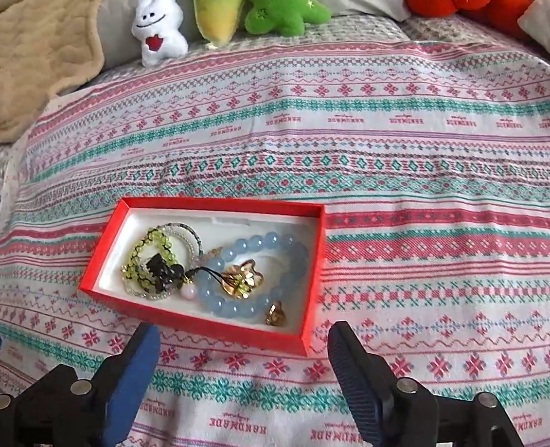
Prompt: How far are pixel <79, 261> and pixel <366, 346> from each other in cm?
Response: It comes to 29.1 cm.

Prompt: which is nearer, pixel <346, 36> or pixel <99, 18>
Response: Pixel <346, 36>, I think.

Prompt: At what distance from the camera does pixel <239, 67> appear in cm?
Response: About 38.4 cm.

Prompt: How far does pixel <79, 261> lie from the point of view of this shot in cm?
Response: It's 27.0 cm away.

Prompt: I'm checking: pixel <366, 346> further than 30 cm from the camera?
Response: Nope

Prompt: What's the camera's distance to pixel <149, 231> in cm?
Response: Estimated at 22.8 cm.

